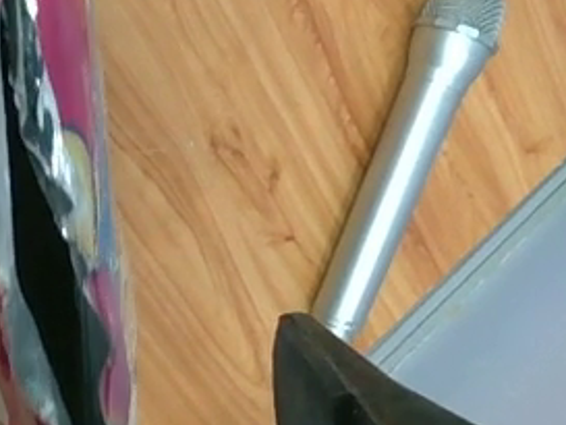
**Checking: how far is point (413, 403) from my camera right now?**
10.2 cm

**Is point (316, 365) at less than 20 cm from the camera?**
yes

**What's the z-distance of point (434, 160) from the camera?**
54.1 cm

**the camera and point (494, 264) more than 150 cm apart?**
no

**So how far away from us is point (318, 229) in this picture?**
53.8 cm

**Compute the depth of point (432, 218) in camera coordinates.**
59.0 cm

